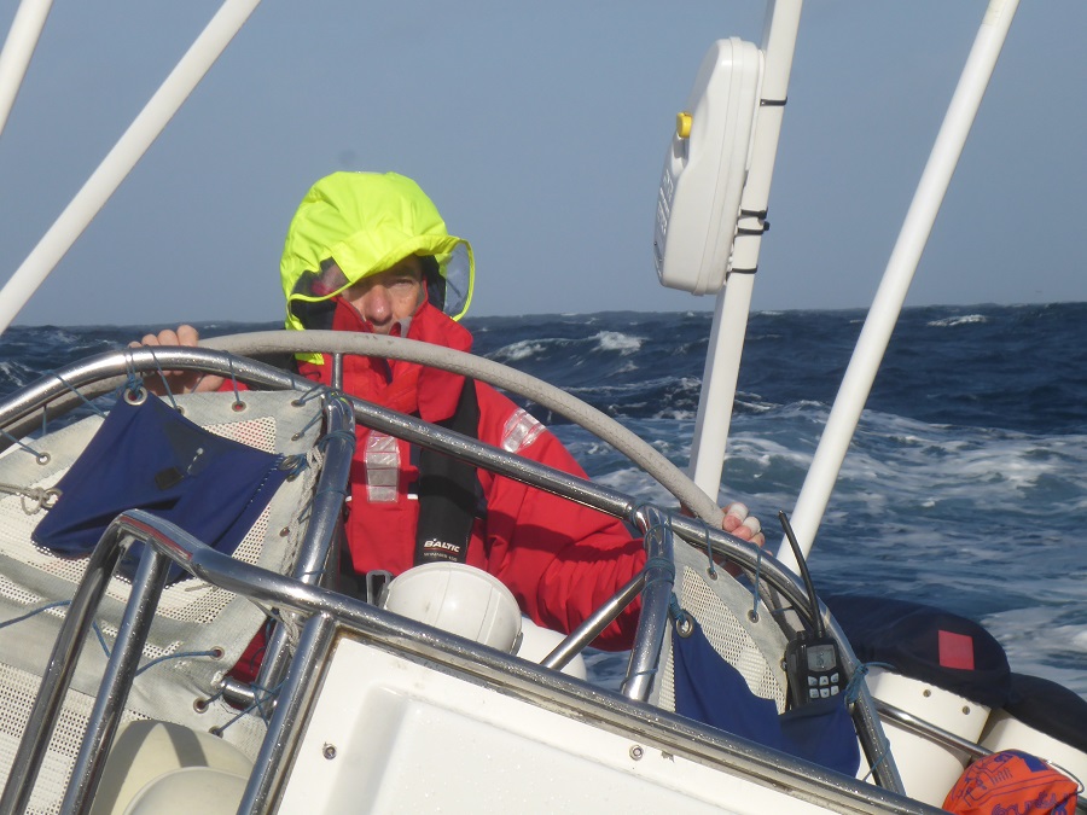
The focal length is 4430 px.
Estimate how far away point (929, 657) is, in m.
6.140
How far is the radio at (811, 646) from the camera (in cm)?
512.0
